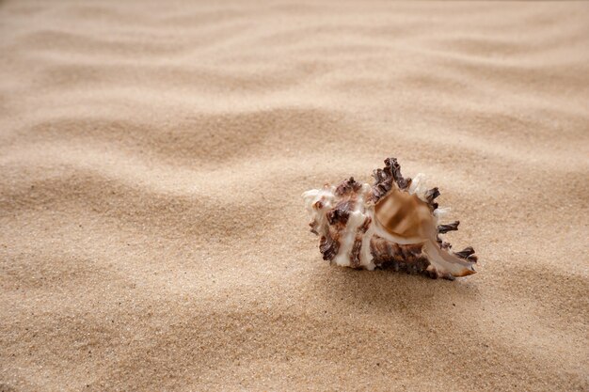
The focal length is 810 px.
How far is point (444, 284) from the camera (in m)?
0.359
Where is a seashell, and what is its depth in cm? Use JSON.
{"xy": [387, 226], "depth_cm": 34.1}
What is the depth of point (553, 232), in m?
0.396
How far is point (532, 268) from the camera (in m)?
0.374
